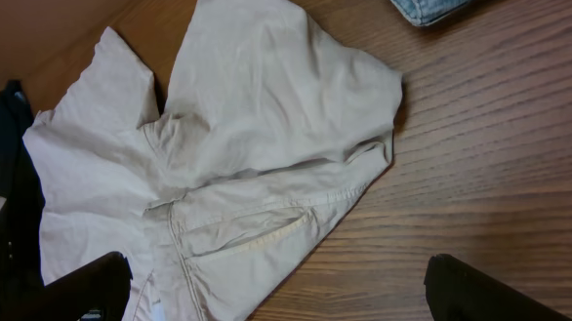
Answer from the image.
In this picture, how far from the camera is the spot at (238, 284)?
33.2 cm.
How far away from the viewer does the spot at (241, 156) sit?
34.1 cm.
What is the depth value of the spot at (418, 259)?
27.5 cm.
